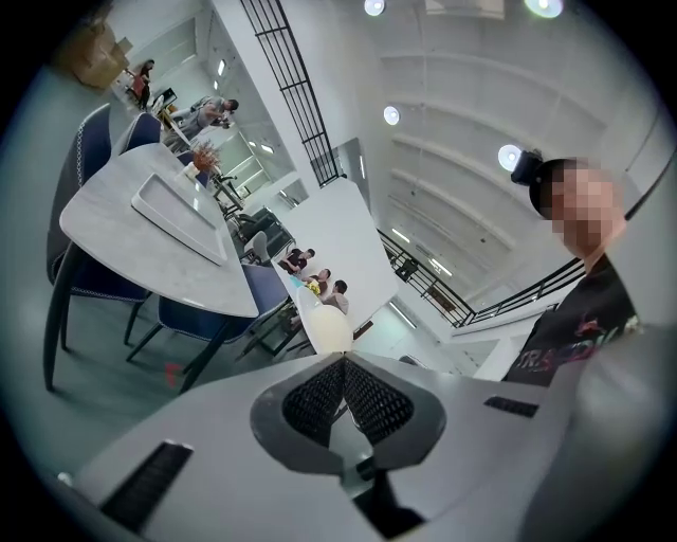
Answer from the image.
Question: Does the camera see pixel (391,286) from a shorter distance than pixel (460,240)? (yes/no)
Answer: Yes

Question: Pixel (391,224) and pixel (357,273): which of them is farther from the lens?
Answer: That would be pixel (391,224).

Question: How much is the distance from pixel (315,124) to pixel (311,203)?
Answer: The distance is about 224 centimetres.

